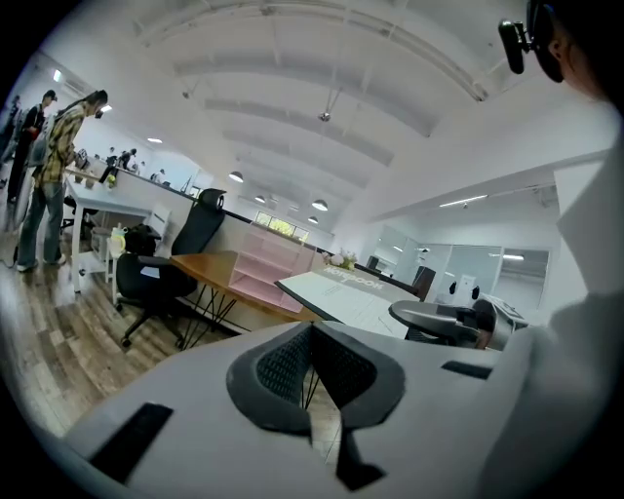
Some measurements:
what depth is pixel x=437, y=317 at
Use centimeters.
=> 12.4 cm
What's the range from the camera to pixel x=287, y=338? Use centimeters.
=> 7.8 cm
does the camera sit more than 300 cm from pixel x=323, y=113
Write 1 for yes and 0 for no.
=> 0
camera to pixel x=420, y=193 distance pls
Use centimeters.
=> 177.7 cm
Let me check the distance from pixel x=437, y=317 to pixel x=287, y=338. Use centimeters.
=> 15.9 cm
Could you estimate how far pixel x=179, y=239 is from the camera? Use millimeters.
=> 937 mm
